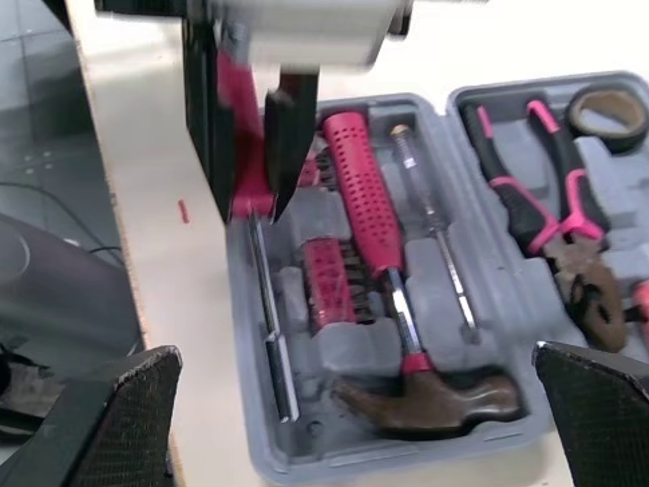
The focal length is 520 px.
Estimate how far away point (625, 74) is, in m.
0.293
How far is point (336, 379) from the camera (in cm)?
21.4
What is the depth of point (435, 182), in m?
0.261
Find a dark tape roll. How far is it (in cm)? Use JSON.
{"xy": [616, 103], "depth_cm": 28.9}
